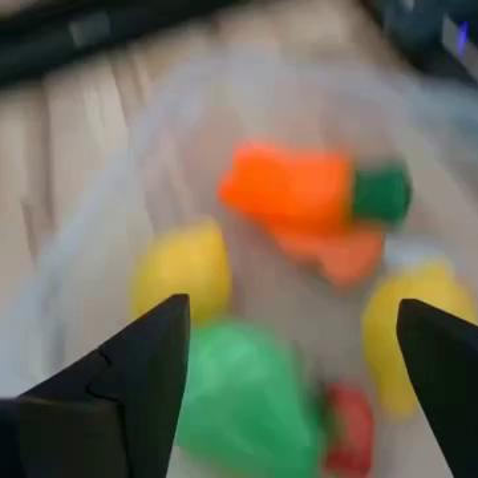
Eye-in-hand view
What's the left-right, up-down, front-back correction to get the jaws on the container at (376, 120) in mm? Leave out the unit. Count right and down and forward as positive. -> [65, -34, 170]
